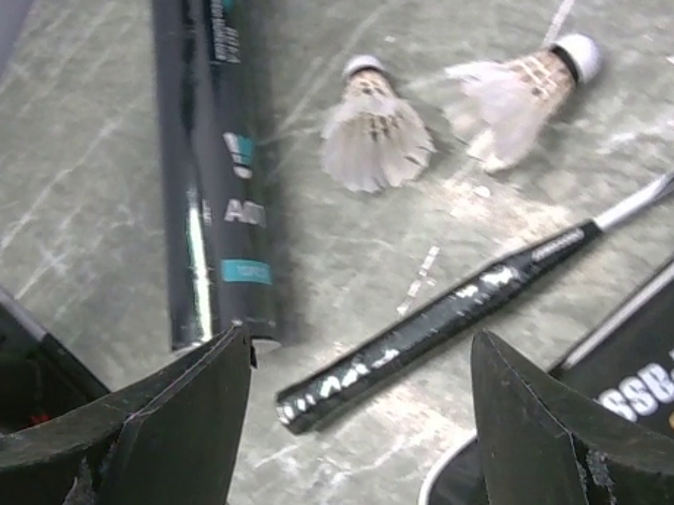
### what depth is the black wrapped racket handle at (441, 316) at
~310 mm

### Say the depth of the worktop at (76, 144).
~525 mm

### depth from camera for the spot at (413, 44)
~376 mm

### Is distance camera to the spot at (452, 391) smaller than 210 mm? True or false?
False

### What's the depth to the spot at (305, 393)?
~337 mm

